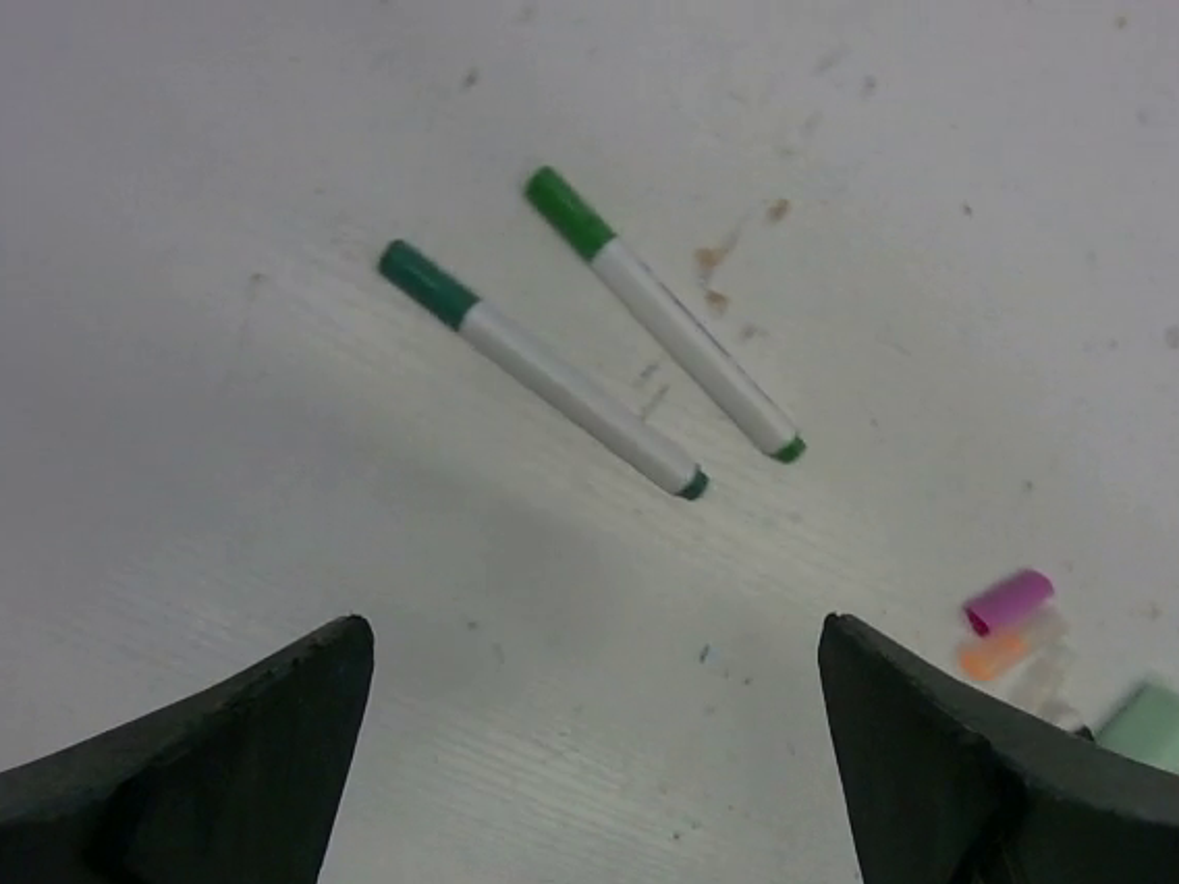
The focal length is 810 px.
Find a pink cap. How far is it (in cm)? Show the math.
Location: (995, 611)
Endpoints: (970, 625), (1046, 579)
Span in the image = √((1046 − 970)² + (625 − 579)²) = 89 px
True span ≈ 3.3 cm
Depth = focal length × true span / span in the image = 810 × 3.3 / 89 = 30.0 cm
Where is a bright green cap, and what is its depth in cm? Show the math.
Location: (584, 229)
Endpoints: (531, 176), (603, 248)
Span in the image = √((603 − 531)² + (248 − 176)²) = 102 px
True span ≈ 3.1 cm
Depth = focal length × true span / span in the image = 810 × 3.1 / 102 = 24.6 cm
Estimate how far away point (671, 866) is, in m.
0.278
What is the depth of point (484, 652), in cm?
26.1
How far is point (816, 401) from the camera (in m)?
0.279
